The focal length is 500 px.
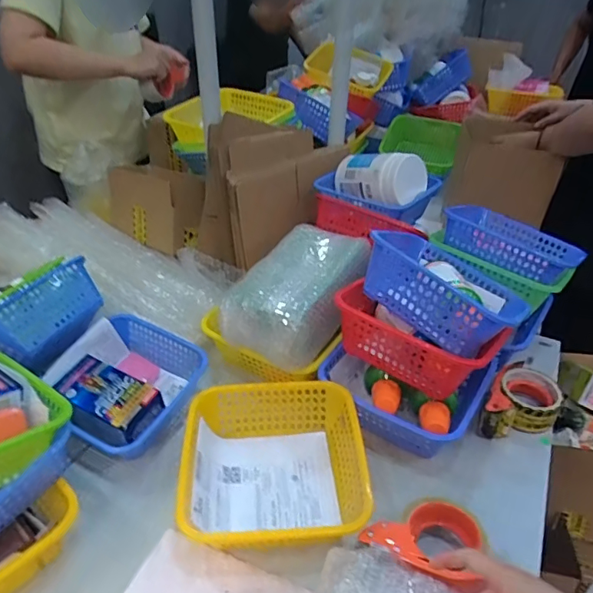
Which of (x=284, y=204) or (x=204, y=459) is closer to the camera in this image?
(x=204, y=459)

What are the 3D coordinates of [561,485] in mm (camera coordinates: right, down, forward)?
(516, 368, 975)

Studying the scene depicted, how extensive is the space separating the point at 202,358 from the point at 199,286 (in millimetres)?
187

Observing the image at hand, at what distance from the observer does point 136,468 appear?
0.70 m

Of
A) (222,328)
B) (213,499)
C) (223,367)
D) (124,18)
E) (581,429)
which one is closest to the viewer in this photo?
(213,499)

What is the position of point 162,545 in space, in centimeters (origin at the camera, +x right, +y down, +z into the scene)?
(-16.0, 29.7, 59.6)

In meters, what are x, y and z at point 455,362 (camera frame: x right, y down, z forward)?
(0.194, 0.080, 0.610)

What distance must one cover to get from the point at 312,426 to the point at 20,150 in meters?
1.36

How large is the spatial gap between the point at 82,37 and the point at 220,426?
117.8cm

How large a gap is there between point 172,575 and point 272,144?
0.78 meters

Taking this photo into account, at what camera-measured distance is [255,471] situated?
2.256 feet

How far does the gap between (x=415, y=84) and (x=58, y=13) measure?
1122mm

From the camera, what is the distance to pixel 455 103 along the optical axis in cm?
171.0

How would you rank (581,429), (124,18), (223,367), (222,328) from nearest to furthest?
1. (222,328)
2. (223,367)
3. (581,429)
4. (124,18)

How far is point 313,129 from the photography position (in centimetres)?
127.3

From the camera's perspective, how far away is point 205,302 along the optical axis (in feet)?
2.84

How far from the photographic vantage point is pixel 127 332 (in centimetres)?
81.0

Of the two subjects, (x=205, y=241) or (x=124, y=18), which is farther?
(x=124, y=18)

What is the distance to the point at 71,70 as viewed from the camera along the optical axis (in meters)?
1.28

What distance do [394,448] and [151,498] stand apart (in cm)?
34.6

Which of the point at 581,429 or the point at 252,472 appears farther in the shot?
the point at 581,429

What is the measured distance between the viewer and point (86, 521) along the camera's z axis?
23.88 inches

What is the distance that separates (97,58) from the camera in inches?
51.00
